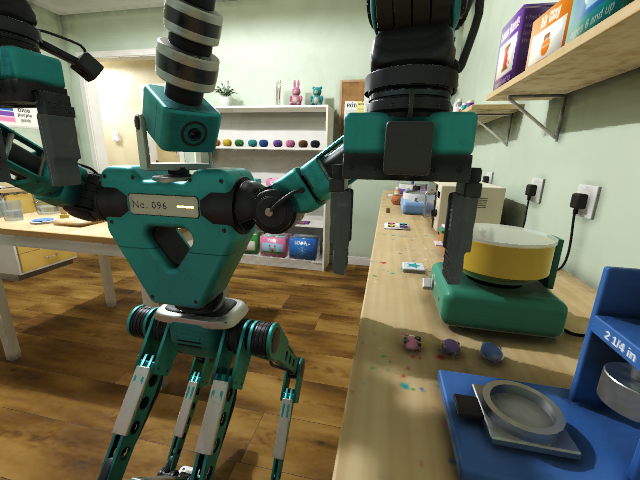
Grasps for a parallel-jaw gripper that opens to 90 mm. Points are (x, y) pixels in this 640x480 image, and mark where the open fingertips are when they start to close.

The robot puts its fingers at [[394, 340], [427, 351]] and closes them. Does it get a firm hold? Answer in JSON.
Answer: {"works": true}

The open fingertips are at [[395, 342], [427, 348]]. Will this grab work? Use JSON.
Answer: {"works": true}

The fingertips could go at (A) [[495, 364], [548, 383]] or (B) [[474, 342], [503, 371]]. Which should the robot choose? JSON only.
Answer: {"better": "B", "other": "finger_hits_object"}

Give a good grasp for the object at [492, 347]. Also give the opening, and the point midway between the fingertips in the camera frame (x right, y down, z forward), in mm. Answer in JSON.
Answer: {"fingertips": [[472, 350], [510, 362]], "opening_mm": 53, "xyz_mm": [265, 180, 482]}

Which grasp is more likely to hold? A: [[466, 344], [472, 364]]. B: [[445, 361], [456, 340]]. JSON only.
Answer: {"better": "B", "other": "misses"}

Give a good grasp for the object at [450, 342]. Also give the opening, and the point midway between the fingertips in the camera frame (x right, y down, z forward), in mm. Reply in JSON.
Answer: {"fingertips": [[428, 348], [472, 355]], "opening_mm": 64, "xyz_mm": [205, 177, 490]}

